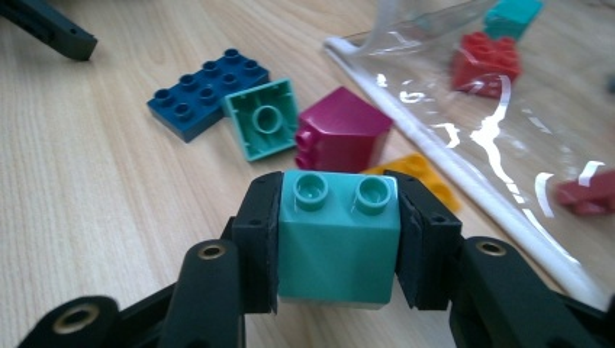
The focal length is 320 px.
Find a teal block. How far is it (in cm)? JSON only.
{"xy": [338, 228], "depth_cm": 8.0}
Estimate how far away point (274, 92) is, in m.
0.152
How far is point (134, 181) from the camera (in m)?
0.151
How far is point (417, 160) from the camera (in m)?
0.123
